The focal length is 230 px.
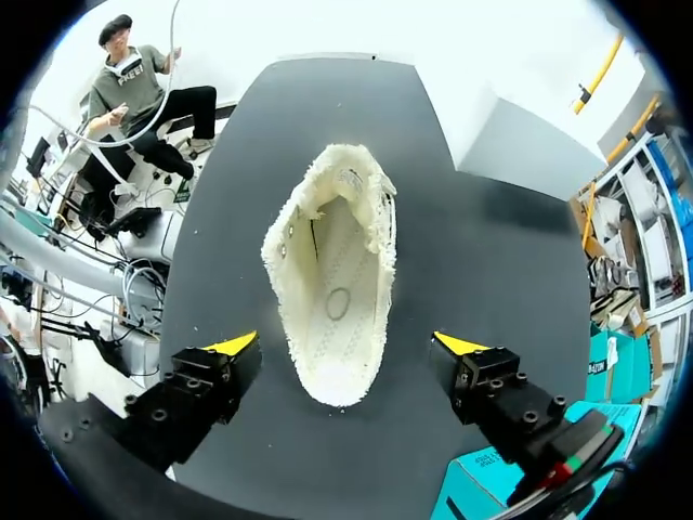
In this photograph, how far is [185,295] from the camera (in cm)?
22.5

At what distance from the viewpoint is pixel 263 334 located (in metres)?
0.215

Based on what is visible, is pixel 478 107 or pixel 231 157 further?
pixel 231 157

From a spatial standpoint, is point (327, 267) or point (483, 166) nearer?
point (327, 267)

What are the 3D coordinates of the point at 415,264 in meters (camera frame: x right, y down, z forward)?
(0.074, 0.007, 0.242)

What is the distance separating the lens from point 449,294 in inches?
9.13

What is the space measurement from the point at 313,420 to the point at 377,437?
0.226 feet

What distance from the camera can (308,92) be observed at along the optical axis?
13.63 inches

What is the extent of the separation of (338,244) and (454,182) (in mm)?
188

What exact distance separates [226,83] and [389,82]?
58.57 inches

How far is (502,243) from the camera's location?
25.3 cm

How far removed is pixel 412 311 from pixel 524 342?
0.552ft

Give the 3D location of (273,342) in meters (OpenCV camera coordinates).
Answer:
(-0.075, 0.086, 0.213)

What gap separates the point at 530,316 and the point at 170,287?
0.469m

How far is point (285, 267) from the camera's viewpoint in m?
0.153

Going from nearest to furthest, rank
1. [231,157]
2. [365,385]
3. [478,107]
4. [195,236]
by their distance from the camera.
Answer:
[365,385], [478,107], [195,236], [231,157]

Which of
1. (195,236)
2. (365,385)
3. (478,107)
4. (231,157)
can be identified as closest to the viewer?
(365,385)

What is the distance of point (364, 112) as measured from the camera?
1.063 feet

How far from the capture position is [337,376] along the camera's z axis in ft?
0.587

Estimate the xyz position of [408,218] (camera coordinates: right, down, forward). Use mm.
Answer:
(72, -47, 260)

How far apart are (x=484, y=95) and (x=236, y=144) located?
358mm

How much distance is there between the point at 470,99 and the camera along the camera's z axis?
212 mm

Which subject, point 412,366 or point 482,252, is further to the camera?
point 482,252
